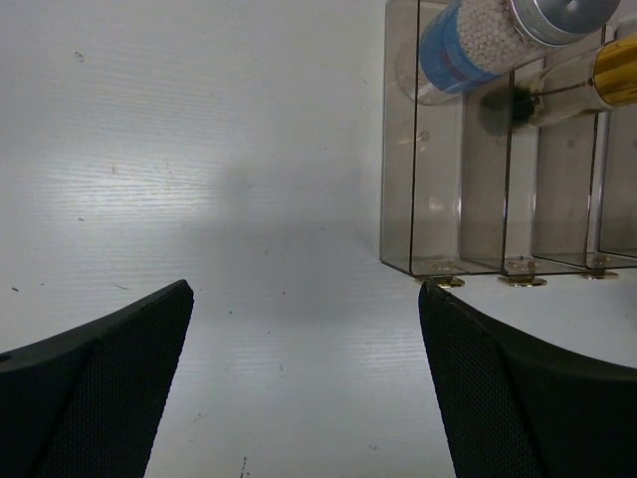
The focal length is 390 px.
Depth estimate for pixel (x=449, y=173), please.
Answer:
35 cm
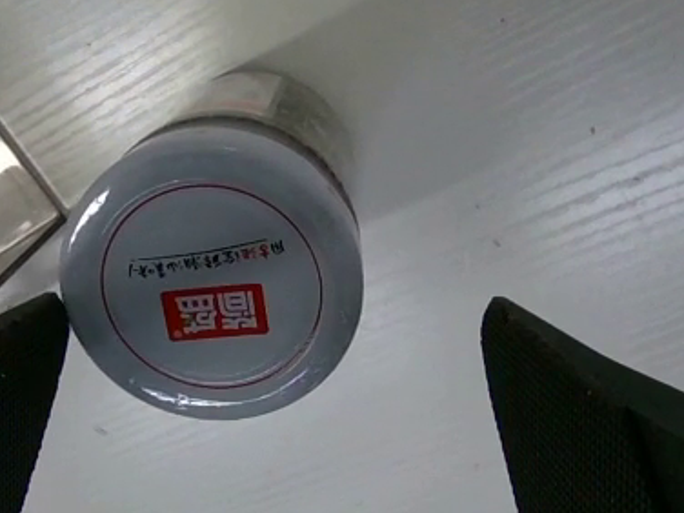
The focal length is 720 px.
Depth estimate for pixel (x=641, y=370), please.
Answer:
25 cm
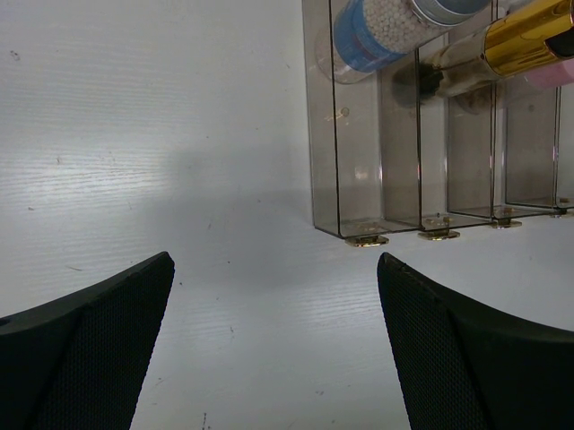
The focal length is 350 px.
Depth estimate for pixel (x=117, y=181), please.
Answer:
29 cm
